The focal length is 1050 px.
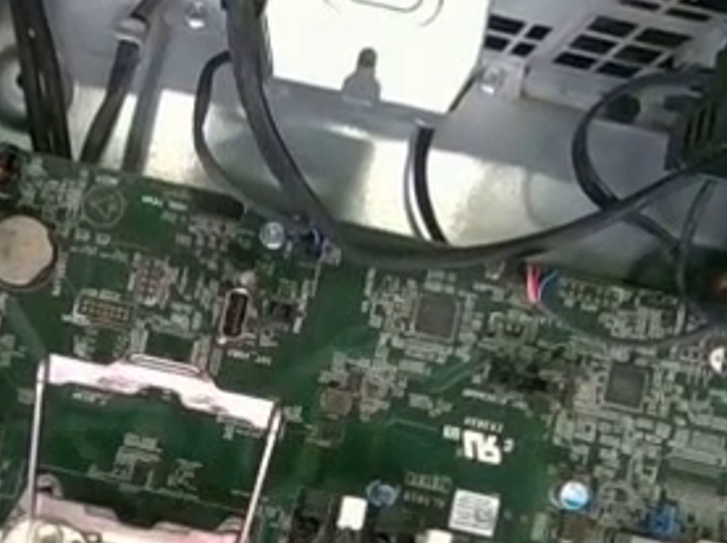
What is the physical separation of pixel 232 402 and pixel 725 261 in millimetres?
155

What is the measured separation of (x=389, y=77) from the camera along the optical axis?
0.235 m

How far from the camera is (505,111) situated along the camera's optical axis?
0.340 m

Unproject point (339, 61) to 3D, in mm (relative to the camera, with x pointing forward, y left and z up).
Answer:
(234, 6, 45)

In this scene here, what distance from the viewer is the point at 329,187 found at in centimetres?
32.7

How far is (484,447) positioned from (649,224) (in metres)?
0.079

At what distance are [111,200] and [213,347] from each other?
5.3 cm

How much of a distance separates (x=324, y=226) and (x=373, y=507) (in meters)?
0.079

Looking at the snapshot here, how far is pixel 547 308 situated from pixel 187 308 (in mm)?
105

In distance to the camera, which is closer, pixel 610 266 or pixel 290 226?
pixel 290 226

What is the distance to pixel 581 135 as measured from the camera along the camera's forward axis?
0.315m

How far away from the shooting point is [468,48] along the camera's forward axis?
23.9cm

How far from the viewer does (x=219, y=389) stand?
298mm

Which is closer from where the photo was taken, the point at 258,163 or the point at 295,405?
the point at 295,405

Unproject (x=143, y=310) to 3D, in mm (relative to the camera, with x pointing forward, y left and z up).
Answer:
(298, 64, -11)

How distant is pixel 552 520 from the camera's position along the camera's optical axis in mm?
310

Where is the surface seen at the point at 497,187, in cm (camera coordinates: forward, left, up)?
(33.6, -4.0, 2.5)

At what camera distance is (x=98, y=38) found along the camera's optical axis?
325 millimetres

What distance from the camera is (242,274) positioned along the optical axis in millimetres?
298

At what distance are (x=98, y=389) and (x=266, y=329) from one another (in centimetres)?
5.2
